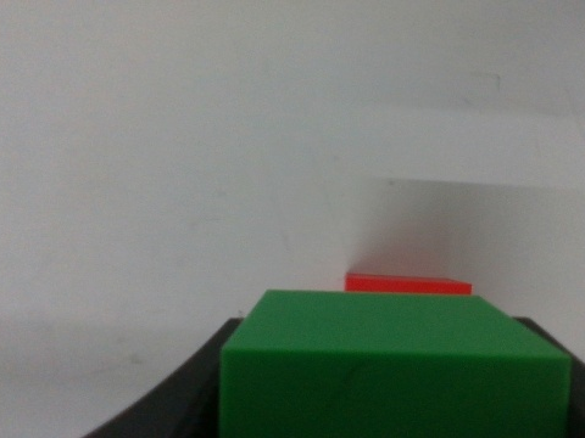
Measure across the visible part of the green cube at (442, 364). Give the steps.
True size: about 5.8 cm
Edges: (222, 364), (569, 364)
Size in pixels = 569 - 222 = 347 px
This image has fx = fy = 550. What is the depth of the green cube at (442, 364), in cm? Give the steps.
Distance from the camera = focal length * true size / size in pixels = 550 * 5.8 / 347 = 9.2 cm
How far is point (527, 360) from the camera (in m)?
0.096
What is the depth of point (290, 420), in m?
0.087
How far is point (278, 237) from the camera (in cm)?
25.9
